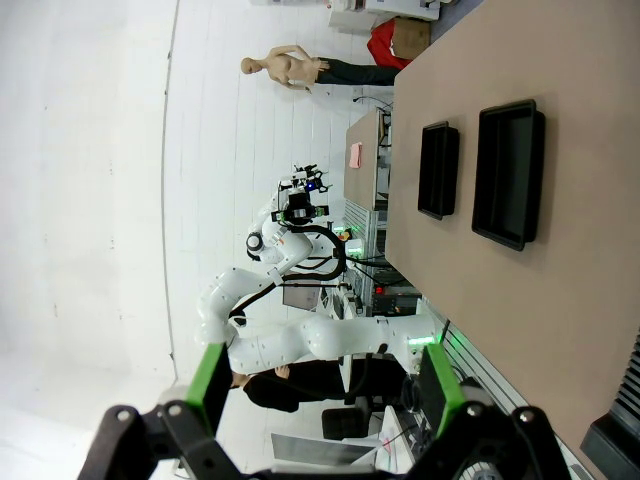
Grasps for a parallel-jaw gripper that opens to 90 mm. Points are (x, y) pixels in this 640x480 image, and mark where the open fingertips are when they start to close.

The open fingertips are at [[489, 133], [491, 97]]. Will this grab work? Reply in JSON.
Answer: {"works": false, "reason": "slips"}

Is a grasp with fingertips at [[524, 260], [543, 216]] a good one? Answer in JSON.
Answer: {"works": false, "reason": "slips"}

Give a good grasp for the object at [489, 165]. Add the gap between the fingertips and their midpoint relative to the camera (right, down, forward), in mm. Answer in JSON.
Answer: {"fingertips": [[515, 133], [517, 92]], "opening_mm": 60, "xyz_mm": [276, -193, 422]}

